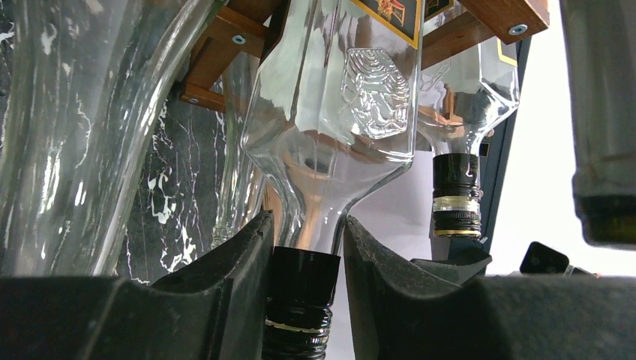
How much distance separates the camera from point (x=619, y=172) (millimetres)? A rough figure will do. Return JSON. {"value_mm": 62}
What depth would a depth sensor at the camera report for point (x=392, y=79) (millimetres)? A rough figure will do. Return JSON. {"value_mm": 140}
Which of point (x=210, y=116) and point (x=465, y=127) is at the front, depth-wise? Return JSON. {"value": "point (x=465, y=127)"}
Between point (x=210, y=116) and point (x=392, y=79), how far is it (millimetres)? A rough figure will do. Return JSON. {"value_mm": 231}
depth from camera for point (x=91, y=106)
Give it in millimetres. A rough figure will do. Return JSON. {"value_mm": 89}
What's the z-distance of point (x=94, y=205) from the camera (millimetres)? A rough figure will do. Return JSON. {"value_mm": 89}
Range to point (x=560, y=104) (millimetres)? A rough figure will do. Return JSON. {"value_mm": 669}
